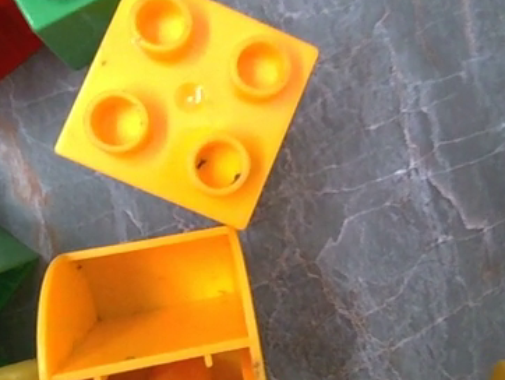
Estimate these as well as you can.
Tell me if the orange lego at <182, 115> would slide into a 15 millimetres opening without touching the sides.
no
